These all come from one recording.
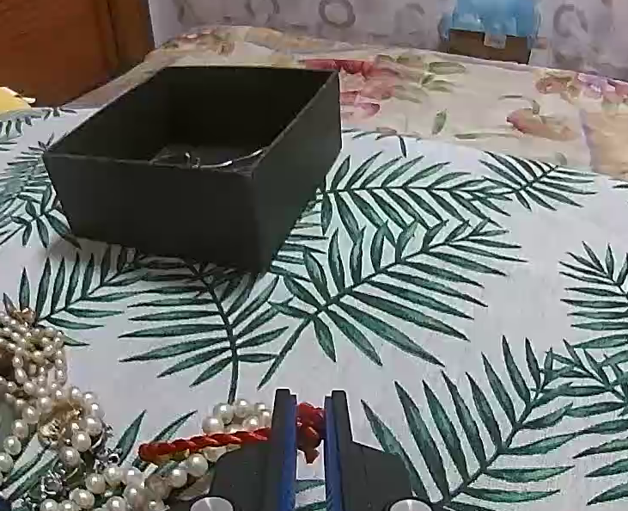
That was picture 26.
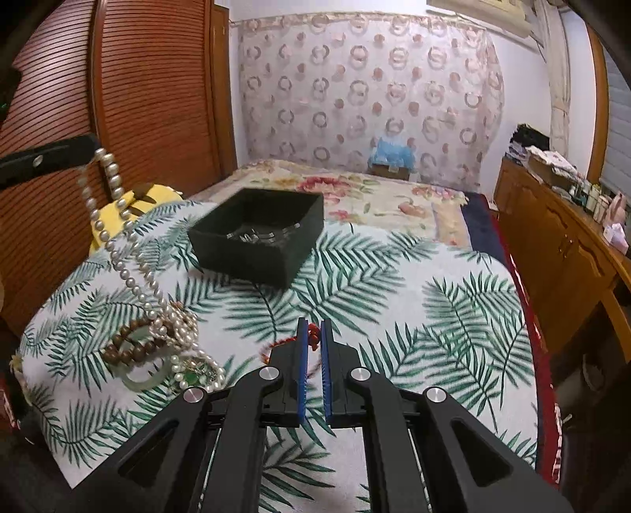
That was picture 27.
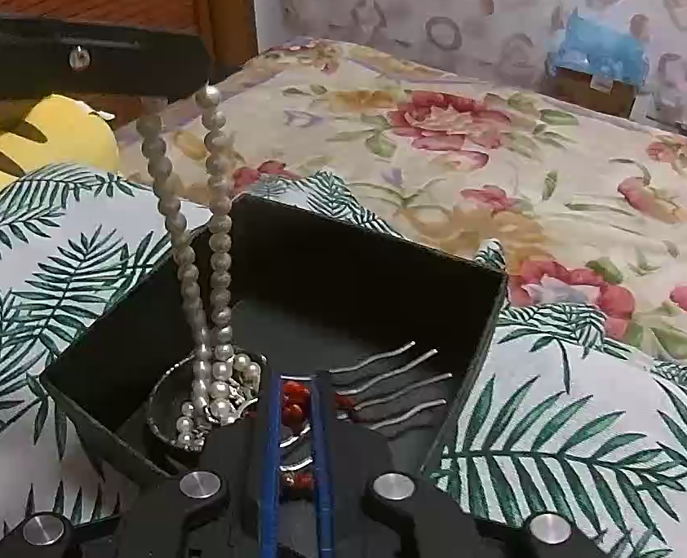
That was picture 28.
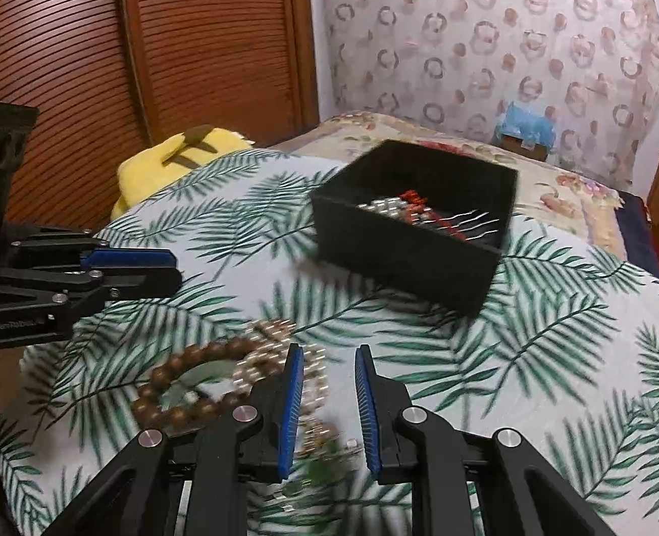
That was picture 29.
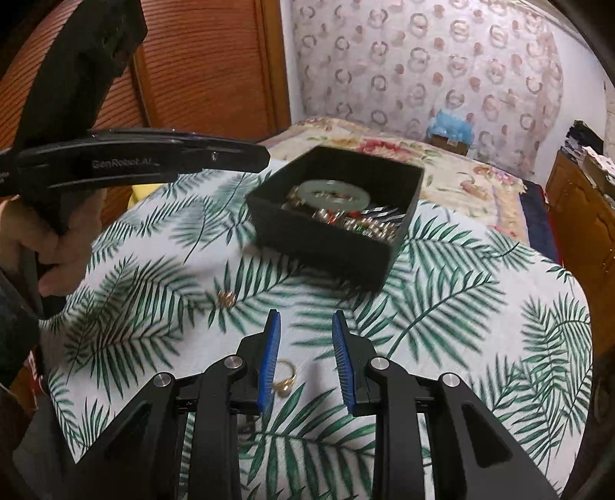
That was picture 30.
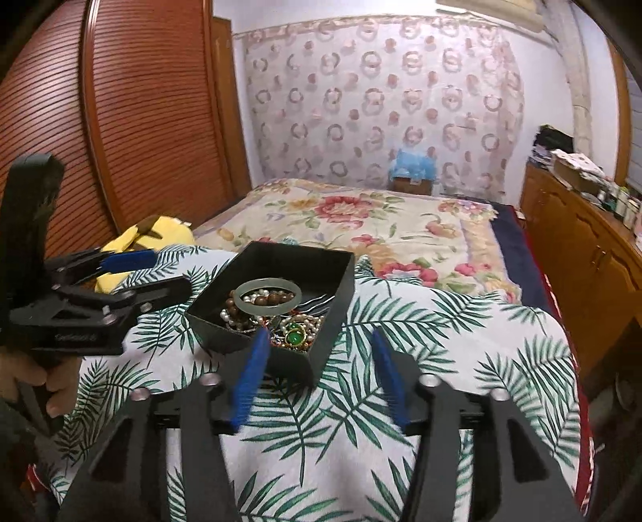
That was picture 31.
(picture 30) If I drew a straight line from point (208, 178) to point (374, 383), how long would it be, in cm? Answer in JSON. {"result_cm": 37.5}
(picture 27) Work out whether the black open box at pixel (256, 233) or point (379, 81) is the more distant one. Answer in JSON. {"result": "point (379, 81)"}
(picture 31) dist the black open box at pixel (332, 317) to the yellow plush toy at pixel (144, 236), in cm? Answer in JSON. {"result_cm": 69.8}
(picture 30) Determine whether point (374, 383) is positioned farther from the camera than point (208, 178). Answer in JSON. {"result": false}
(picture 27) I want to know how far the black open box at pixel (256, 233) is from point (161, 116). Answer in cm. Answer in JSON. {"result_cm": 100.2}
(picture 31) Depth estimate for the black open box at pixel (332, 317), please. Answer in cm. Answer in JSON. {"result_cm": 20.4}
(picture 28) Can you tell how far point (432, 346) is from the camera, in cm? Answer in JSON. {"result_cm": 21.1}
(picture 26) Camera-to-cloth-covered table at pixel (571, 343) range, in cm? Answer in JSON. {"result_cm": 20.8}
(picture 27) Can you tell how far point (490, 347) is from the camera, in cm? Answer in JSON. {"result_cm": 18.5}
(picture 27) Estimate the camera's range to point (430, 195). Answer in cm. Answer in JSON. {"result_cm": 113.6}
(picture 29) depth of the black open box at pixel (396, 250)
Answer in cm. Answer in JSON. {"result_cm": 18.7}
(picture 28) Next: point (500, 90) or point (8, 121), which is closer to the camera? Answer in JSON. {"result": "point (8, 121)"}
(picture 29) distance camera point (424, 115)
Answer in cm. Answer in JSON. {"result_cm": 185.8}
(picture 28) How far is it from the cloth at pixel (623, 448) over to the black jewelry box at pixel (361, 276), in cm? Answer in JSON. {"result_cm": 14.0}
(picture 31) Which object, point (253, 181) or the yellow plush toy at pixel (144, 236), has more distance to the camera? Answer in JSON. {"result": "point (253, 181)"}
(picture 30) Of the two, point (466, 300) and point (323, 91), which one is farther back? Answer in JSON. {"result": "point (323, 91)"}
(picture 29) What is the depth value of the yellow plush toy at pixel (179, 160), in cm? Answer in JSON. {"result_cm": 63.3}
